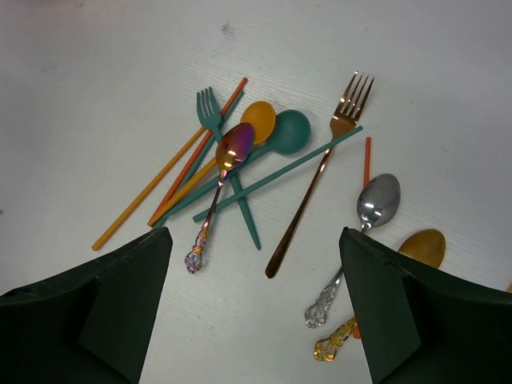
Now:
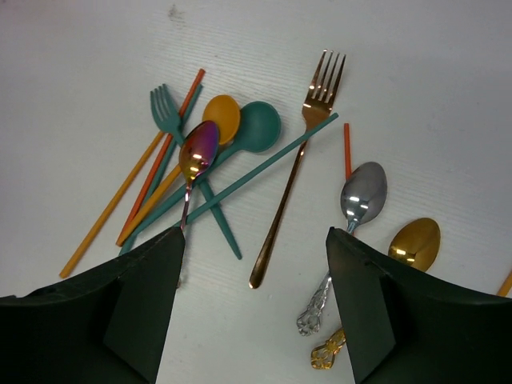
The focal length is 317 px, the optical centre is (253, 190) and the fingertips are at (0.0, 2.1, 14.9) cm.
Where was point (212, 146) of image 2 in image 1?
[246, 145]
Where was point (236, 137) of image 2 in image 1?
[269, 139]
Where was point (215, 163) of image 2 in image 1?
[247, 160]
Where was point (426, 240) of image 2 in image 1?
[431, 249]
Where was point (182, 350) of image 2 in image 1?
[194, 330]
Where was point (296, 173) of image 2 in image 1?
[319, 177]
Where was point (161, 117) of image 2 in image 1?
[204, 114]
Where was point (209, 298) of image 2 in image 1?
[226, 283]
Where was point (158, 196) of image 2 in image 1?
[192, 184]
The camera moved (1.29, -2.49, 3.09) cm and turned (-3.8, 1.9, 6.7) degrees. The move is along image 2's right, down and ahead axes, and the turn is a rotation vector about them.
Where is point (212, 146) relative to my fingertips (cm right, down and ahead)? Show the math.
Match in image 1: (246, 145)
Lens distortion: small
Corrected for the turn = (246, 145) rotated by (3.8, -1.9, -6.7) degrees = (229, 125)
Parallax in y = 125 − 146 = -21 px
Pixels from centre = 125 − 190 = -65 px
Depth = (focal length × move down − pixels from centre × move ahead) ÷ parallax = (317 × (-2.49) − (-65) × 3.09) ÷ (-21) = (-789.33 − (-200.85)) ÷ (-21) = -588.48 ÷ (-21) = 28.0 cm
Right of the camera = (x − centre x) × depth ÷ focal length = (212 − 253) × 28.0 ÷ 317 = -3.6 cm
Down from the camera = (y − centre y) × depth ÷ focal length = (146 − 190) × 28.0 ÷ 317 = -3.9 cm
Offset = (right, down, depth) − fingertips = (-3.6, -3.9, 28.0) − (0.0, 2.1, 14.9) = (-3.6, -6.0, 13.1) cm
Is that point where the fingertips would close? no
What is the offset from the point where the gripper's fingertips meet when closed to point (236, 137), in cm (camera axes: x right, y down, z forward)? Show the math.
Match in image 1: (269, 139)
Lens distortion: small
Corrected for the turn = (269, 139) rotated by (3.8, -1.9, -6.7) degrees = (251, 116)
Parallax in y = 116 − 137 = -21 px
Pixels from centre = 116 − 190 = -74 px
Depth = (focal length × move down − pixels from centre × move ahead) ÷ parallax = (317 × (-2.49) − (-74) × 3.09) ÷ (-21) = (-789.33 − (-228.66)) ÷ (-21) = -560.67 ÷ (-21) = 26.7 cm
Right of the camera = (x − centre x) × depth ÷ focal length = (236 − 253) × 26.7 ÷ 317 = -1.4 cm
Down from the camera = (y − centre y) × depth ÷ focal length = (137 − 190) × 26.7 ÷ 317 = -4.5 cm
Offset = (right, down, depth) − fingertips = (-1.4, -4.5, 26.7) − (0.0, 2.1, 14.9) = (-1.4, -6.6, 11.8) cm
Is that point where the fingertips would close? no
